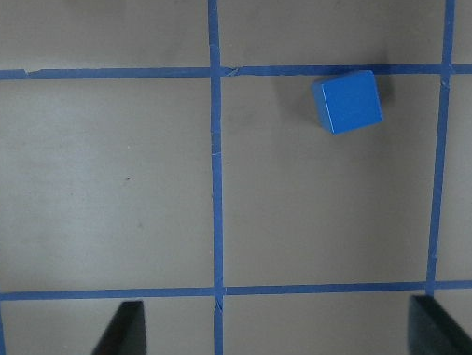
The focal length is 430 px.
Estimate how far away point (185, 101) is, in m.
0.446
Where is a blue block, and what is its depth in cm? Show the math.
Position in the image: (348, 105)
Edges: (318, 110), (377, 94)
Apparent size = √((377 − 318)² + (110 − 94)²) = 61 px
Physical size ≈ 5.7 cm
Depth = focal length × physical size / apparent size = 430 × 5.7 / 61 = 40.2 cm
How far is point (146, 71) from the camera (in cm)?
44.0
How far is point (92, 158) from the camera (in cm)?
45.3
